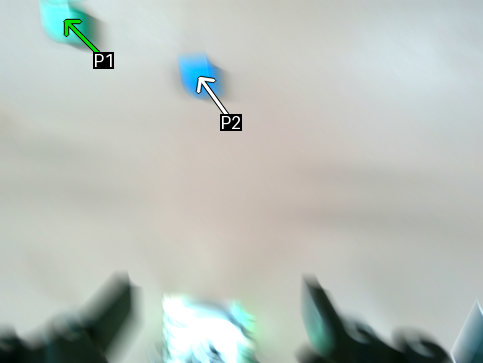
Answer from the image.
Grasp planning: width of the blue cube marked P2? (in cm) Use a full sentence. To fit around the blue cube marked P2, the fingers should spread 5.7 cm.
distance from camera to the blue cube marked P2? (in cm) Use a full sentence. The blue cube marked P2 lies at roughly 51.0 cm from the camera.
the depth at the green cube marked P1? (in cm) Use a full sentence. Looking through the camera, the green cube marked P1 is about 47.7 cm away.
